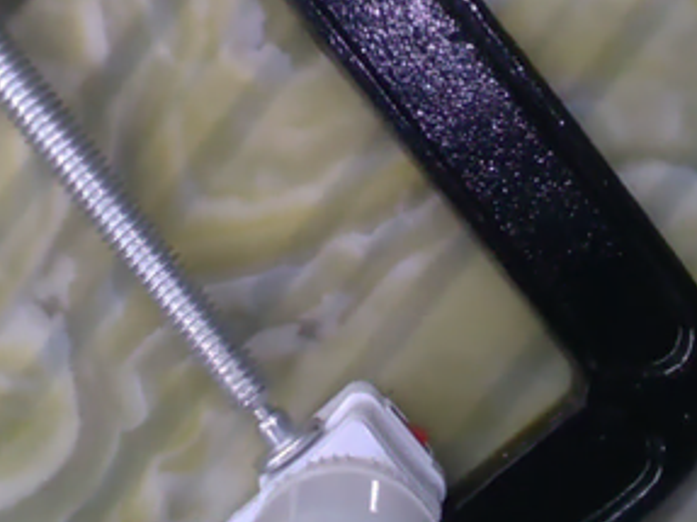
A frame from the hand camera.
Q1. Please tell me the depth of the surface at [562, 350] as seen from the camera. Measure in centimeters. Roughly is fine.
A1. Roughly 34 centimeters from the viewpoint.

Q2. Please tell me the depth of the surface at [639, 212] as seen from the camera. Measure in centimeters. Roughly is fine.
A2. Roughly 33 centimeters from the viewpoint.

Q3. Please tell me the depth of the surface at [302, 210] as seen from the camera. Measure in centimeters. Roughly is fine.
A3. Roughly 34 centimeters from the viewpoint.

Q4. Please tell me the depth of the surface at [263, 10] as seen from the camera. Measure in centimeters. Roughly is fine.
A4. Roughly 34 centimeters from the viewpoint.

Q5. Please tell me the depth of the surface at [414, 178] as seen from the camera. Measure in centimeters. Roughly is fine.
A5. Roughly 34 centimeters from the viewpoint.

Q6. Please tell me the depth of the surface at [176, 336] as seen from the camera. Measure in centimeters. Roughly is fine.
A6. Roughly 35 centimeters from the viewpoint.

